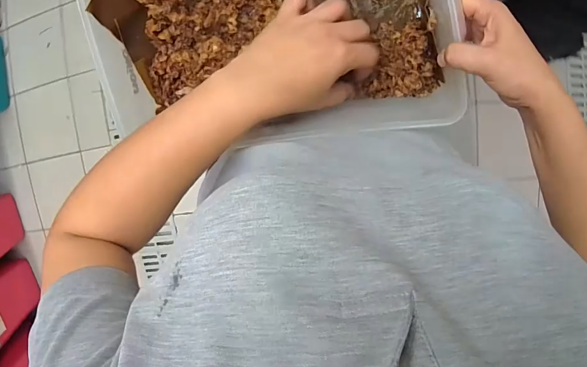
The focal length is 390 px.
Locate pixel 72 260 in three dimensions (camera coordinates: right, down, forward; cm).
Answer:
(-19.1, 6.4, 29.7)

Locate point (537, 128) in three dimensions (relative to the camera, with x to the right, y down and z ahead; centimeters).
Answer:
(21.9, -5.3, 30.3)

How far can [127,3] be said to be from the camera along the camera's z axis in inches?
14.99

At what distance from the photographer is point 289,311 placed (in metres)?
0.181

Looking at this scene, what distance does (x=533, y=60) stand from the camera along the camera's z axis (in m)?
0.271

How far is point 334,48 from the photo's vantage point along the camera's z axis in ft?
1.079

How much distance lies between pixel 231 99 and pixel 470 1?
228 millimetres

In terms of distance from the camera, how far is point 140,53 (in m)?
0.414

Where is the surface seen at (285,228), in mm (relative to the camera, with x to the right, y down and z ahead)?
(-4, 24, 206)

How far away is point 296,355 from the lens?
0.544 ft

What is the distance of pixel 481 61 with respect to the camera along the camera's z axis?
27.7 cm

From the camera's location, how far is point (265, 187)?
225mm

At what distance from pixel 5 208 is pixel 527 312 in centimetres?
180.3

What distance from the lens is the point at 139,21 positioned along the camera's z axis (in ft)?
1.300
